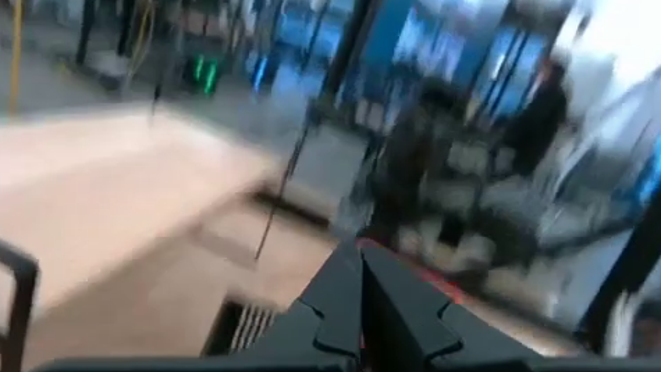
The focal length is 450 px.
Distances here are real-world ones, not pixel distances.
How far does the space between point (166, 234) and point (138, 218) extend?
0.083 feet

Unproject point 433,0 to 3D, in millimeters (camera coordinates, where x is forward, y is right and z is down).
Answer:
(1220, 278, -501)

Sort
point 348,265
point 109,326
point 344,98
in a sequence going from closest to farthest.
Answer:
point 348,265, point 109,326, point 344,98

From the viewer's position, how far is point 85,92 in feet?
11.600

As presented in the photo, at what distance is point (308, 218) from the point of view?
77.5 cm

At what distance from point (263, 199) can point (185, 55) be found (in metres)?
4.159

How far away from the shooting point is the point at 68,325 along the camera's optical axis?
15.27 inches

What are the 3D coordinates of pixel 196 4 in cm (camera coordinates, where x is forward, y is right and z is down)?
(453.4, -137.0, -185.5)

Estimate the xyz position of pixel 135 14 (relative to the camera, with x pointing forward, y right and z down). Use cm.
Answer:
(375.5, -166.5, -146.3)

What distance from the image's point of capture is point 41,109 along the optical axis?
2.896m

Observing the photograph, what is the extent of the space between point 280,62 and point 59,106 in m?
2.447

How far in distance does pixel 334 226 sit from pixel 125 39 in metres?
3.828

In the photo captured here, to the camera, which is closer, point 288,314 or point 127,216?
point 288,314

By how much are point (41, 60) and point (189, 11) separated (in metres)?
1.455

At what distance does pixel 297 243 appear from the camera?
0.704m

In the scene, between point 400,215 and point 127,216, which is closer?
point 127,216

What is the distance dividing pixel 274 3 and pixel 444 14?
3821 millimetres

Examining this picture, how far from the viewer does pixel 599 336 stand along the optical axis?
0.694 meters

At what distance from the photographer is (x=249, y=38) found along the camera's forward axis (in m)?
4.811

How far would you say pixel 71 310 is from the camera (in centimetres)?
40.6

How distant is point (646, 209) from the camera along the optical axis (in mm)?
657

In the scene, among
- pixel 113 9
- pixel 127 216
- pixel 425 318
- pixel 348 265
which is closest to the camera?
pixel 425 318

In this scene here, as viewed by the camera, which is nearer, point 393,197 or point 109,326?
point 109,326
